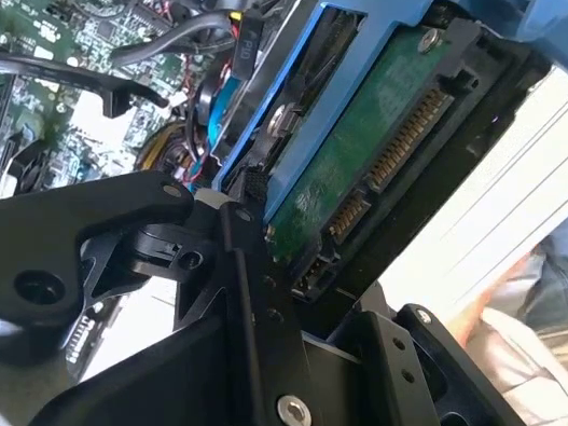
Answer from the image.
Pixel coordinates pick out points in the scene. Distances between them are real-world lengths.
The distance of the spot at (280, 360) from the spot at (142, 381) is about 2.2 centimetres.
The estimated depth of the spot at (399, 201) from the camera is 9.5 centimetres.
Of the spot at (315, 243) and the spot at (523, 127), nearest the camera position is the spot at (315, 243).
